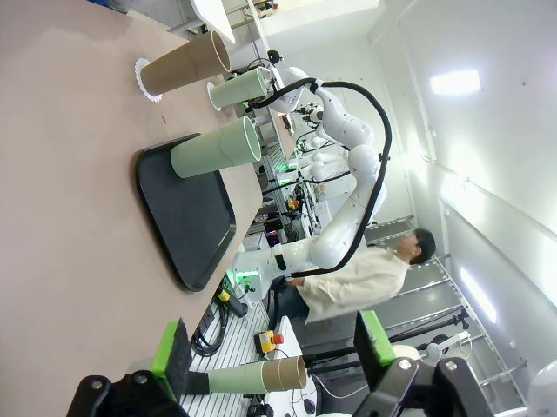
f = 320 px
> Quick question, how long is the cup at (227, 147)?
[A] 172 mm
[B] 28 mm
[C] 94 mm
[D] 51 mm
[A] 172 mm
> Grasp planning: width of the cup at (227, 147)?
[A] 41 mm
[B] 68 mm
[B] 68 mm
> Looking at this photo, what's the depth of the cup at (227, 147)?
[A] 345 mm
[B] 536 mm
[B] 536 mm
